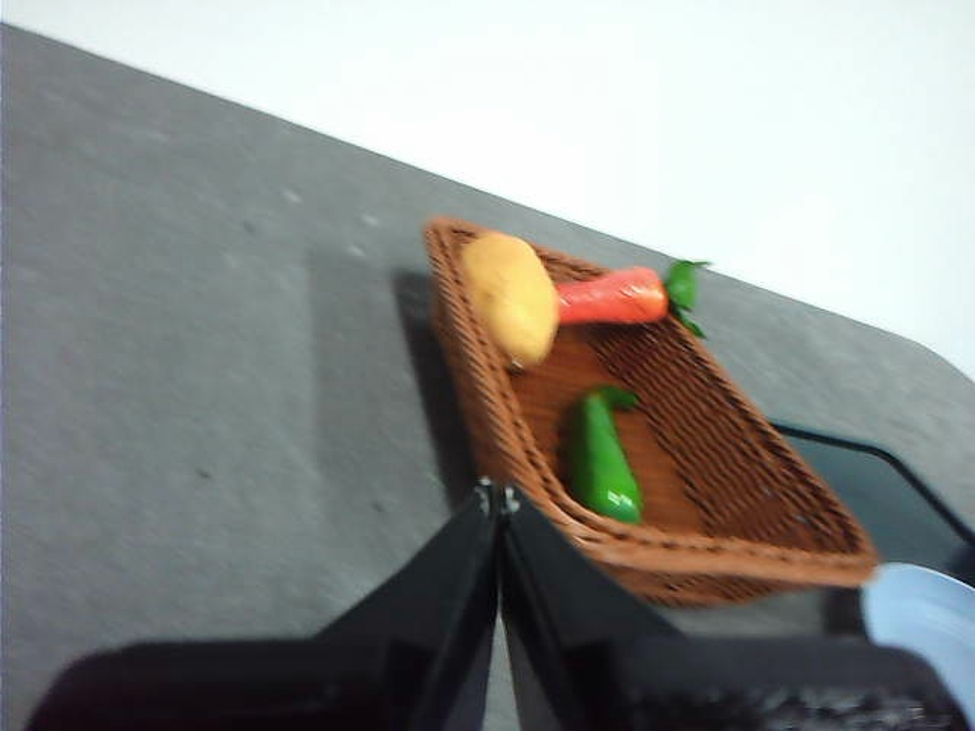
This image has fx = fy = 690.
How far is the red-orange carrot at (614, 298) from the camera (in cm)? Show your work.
Actual size ~ 3.7 cm
Edge pixels: (611, 271), (617, 322)
Size in pixels = sqrt((617 - 611)**2 + (322 - 271)**2) = 51 px
Depth = focal length * actual size / size in pixels = 690 * 3.7 / 51 = 50.1 cm
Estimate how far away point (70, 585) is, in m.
0.218
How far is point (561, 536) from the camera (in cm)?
10.6
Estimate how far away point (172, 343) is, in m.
0.333
